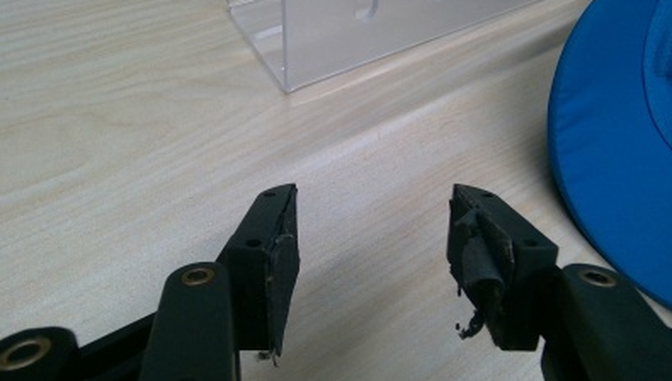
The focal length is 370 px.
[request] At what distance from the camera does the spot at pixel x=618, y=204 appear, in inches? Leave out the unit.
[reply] 5.7
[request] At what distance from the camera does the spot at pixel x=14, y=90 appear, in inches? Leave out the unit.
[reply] 6.1
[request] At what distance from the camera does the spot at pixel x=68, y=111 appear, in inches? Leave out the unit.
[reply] 6.0
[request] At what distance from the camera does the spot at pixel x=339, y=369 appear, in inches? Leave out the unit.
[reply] 4.5
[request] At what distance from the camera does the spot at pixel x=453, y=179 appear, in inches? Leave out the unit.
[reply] 6.0
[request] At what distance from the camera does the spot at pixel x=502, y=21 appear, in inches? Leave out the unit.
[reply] 8.1
